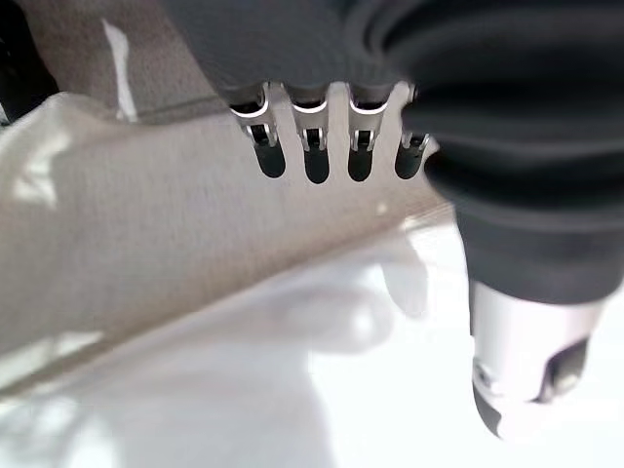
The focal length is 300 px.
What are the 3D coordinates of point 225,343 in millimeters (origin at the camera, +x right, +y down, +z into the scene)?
(-70, 69, 229)

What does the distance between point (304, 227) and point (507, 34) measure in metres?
0.229

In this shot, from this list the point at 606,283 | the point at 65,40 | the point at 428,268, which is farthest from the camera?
the point at 65,40

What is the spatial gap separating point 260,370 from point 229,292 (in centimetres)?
6.5

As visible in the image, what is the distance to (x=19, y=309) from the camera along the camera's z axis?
8.98 inches

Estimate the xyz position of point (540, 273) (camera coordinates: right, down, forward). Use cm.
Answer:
(4.5, 0.4, 6.2)

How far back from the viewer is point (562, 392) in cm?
8.2

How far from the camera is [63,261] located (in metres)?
0.248

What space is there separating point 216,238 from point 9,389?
17.3 cm

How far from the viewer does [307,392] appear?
224 millimetres

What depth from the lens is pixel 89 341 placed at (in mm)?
223

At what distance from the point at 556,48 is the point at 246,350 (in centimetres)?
23.0

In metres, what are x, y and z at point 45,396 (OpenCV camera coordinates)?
(-0.187, 0.099, 0.208)

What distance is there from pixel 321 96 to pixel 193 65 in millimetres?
482

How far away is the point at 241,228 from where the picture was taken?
10.67 inches

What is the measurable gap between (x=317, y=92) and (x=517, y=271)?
101mm

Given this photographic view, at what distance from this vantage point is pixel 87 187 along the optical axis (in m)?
0.279

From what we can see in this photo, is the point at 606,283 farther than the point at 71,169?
No

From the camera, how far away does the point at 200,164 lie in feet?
0.969

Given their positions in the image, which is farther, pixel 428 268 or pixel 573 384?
pixel 428 268

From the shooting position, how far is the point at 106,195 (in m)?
0.278

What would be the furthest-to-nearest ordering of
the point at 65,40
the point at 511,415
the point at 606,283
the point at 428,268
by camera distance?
the point at 65,40 > the point at 428,268 > the point at 511,415 > the point at 606,283
